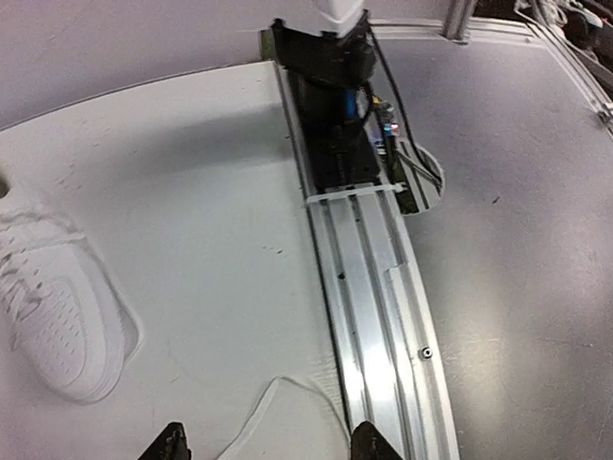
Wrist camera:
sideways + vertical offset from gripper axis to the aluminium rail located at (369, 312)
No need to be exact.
Move 0.08 m to the right and 0.10 m down.

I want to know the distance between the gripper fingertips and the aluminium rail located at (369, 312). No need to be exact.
Estimated at 0.24 m.

